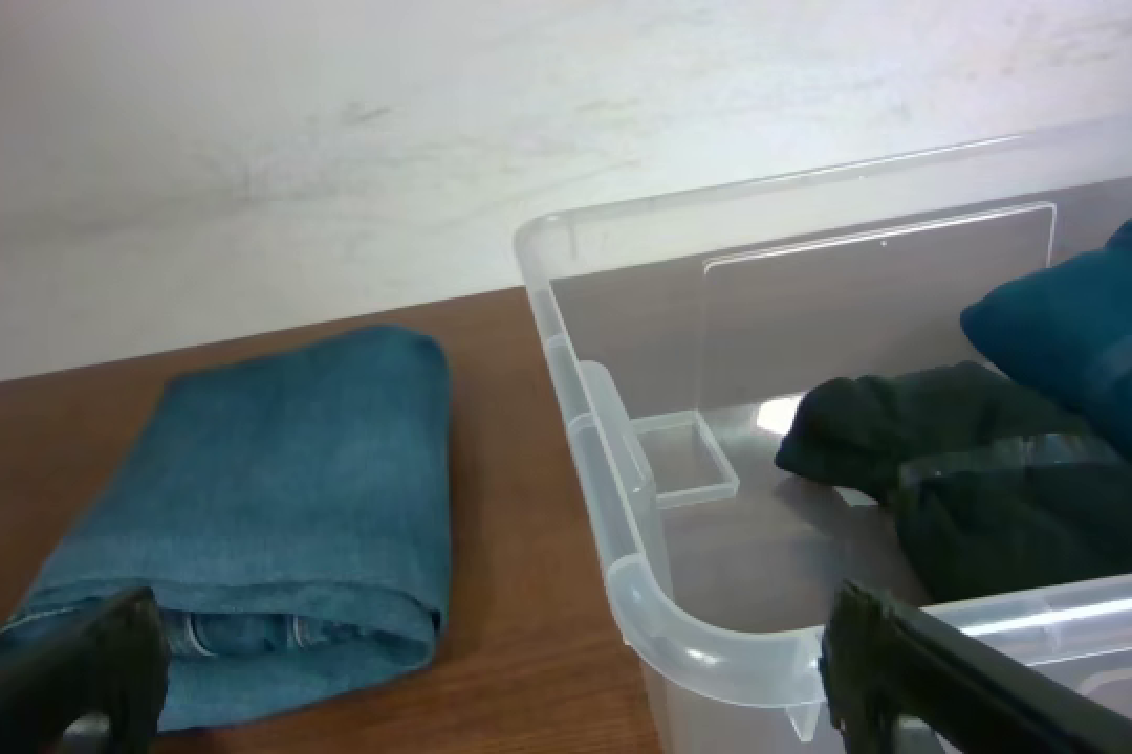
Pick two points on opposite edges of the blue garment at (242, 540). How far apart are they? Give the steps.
Actual size ≈ 19.2 cm
Endpoints: (26, 597), (447, 487)
Apparent size = √((447 - 26)² + (597 - 487)²) = 435 px
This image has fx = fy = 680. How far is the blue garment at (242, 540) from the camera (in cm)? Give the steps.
Distance = focal length · actual size / apparent size = 680 · 19.2 / 435 = 30.0 cm
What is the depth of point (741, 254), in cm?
36.3
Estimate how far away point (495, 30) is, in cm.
52.6
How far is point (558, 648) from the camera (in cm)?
28.8
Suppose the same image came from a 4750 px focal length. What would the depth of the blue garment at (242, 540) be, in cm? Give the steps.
Distance = focal length · actual size / apparent size = 4750 · 19.2 / 435 = 209.7 cm
